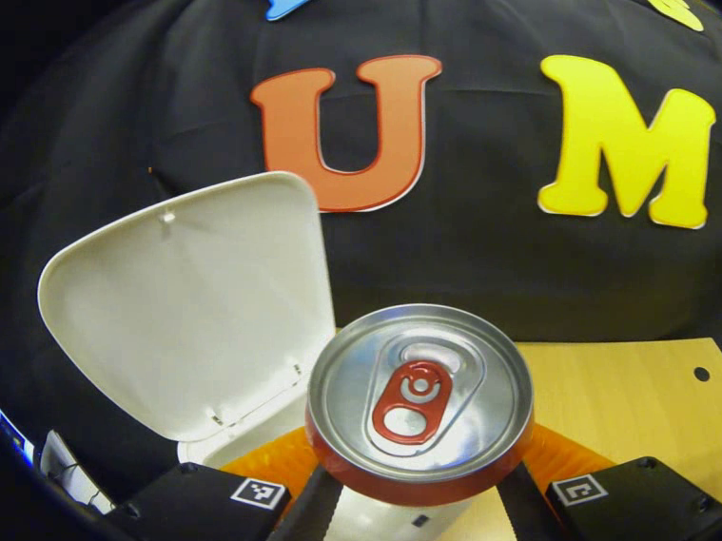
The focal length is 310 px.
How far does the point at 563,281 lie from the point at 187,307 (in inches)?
18.98

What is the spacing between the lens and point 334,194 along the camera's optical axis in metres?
0.440

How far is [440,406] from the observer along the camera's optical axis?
0.082 m

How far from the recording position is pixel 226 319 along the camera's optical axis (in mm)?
177

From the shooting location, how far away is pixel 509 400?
0.260 feet

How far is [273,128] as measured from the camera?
1.376 feet

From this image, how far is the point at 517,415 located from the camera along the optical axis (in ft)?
0.245

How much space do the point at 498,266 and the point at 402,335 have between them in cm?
37.4

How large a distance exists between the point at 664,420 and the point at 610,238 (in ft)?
1.315

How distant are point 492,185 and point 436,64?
21.5cm

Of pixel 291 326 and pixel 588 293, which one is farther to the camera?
pixel 588 293

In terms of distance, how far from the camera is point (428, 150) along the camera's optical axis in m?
0.374

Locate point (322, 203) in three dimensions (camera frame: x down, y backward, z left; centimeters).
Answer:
(-11.4, -45.1, 6.0)

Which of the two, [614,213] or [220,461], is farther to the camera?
[614,213]

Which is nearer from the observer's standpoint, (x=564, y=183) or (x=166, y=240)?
(x=166, y=240)

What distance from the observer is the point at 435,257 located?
0.445 metres

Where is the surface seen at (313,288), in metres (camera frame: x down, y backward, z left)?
(0.014, -0.216, 0.034)
